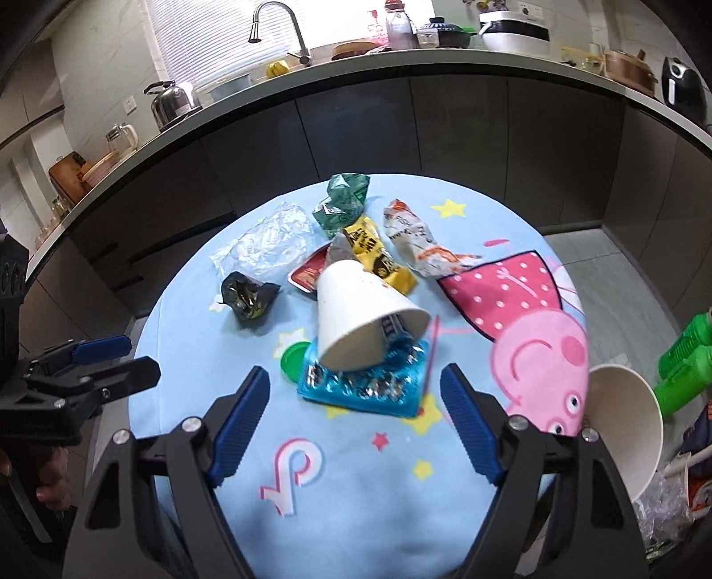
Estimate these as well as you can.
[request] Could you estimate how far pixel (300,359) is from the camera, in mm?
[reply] 233 mm.
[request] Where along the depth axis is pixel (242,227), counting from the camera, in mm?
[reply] 436 mm.
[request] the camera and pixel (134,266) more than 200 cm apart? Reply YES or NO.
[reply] NO.
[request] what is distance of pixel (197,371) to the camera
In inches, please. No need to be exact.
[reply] 10 in.
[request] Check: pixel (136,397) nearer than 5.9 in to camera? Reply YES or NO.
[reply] NO.
